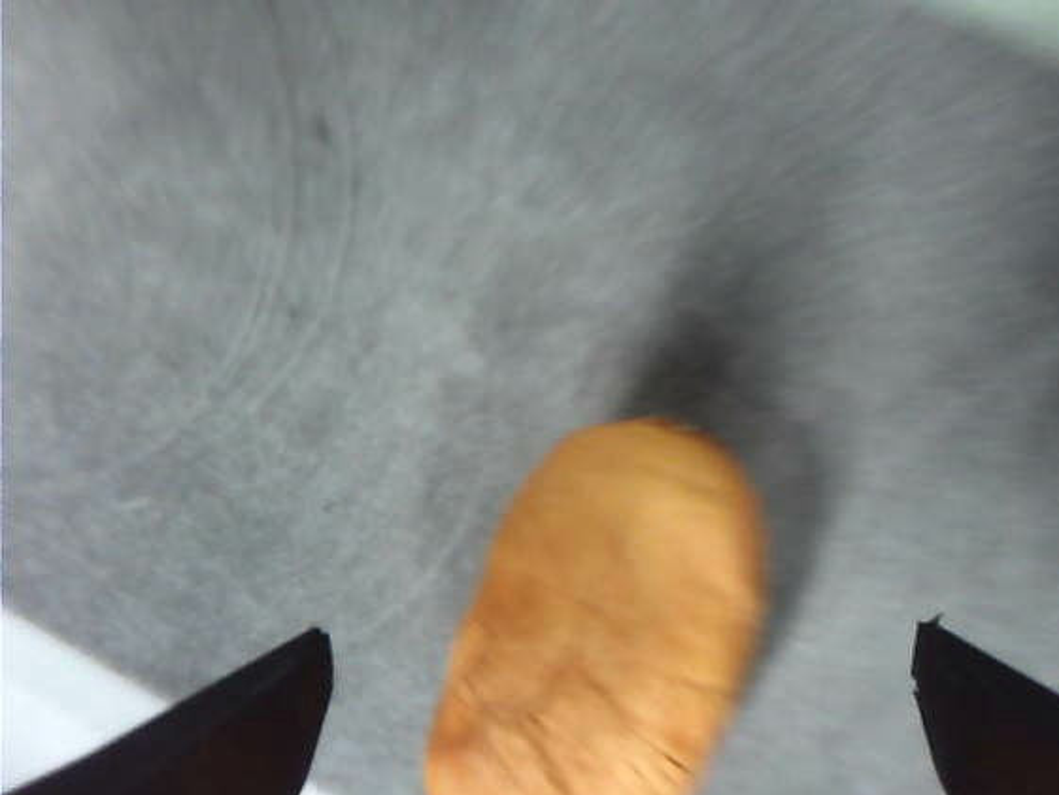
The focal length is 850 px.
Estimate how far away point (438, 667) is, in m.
0.197
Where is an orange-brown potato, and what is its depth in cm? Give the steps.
Location: (610, 631)
Opposite edges: (468, 614), (726, 716)
Size in pixels = √((726 − 468)² + (716 − 614)²) = 277 px
Physical size ≈ 4.7 cm
Distance = focal length × physical size ÷ size in pixels = 850 × 4.7 ÷ 277 = 14.4 cm
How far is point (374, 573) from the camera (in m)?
0.197
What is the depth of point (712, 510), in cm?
13.8
